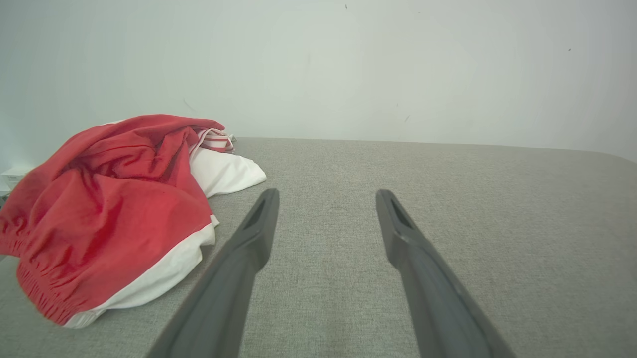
Prompt: How far away does point <451, 152> sit from the point where this was shot? Give it in centimeters. A rough figure will do.
Response: Roughly 44 cm

Prompt: How far away does point <123, 207> sit from the point where this was shot? Give it in centimeters. A rough figure will do.
Response: Roughly 20 cm

Prompt: How far away does point <503, 315> sit from the point where this was shot? Give it in centimeters. A rough figure will do.
Response: Roughly 19 cm

